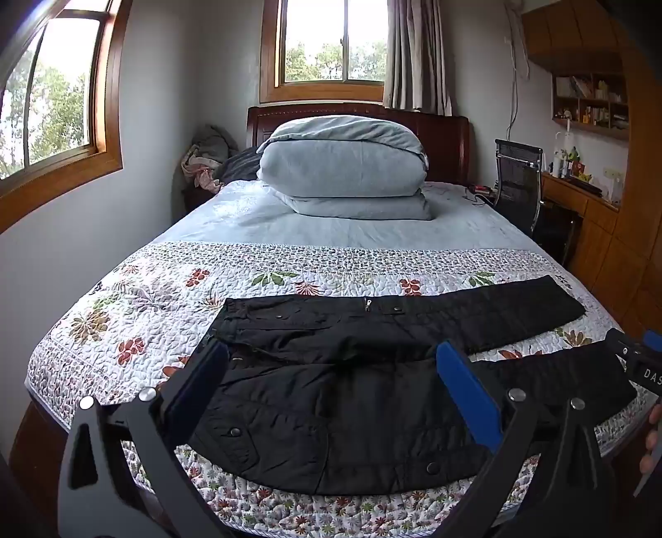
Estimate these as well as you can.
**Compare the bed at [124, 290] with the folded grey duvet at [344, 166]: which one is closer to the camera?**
the bed

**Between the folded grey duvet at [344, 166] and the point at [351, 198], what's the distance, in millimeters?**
157 millimeters

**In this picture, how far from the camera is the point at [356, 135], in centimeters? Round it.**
103 centimeters

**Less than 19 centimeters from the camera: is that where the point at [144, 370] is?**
no

